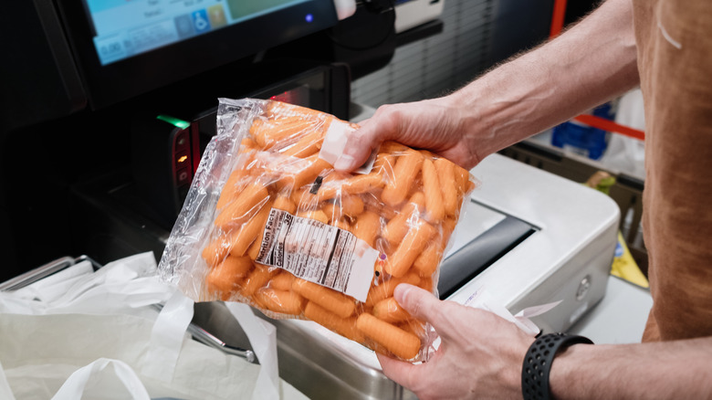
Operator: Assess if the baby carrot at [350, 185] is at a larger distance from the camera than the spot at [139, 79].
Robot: No
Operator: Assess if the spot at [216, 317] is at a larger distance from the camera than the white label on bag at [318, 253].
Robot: Yes
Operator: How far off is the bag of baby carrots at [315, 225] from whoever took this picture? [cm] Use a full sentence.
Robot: The range from the camera to the bag of baby carrots at [315, 225] is 75.4 cm.
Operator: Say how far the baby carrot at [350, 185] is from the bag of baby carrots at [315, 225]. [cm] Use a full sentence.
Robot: The distance separating the baby carrot at [350, 185] and the bag of baby carrots at [315, 225] is roughly 4.4 cm.
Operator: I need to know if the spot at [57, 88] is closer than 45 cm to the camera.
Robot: No
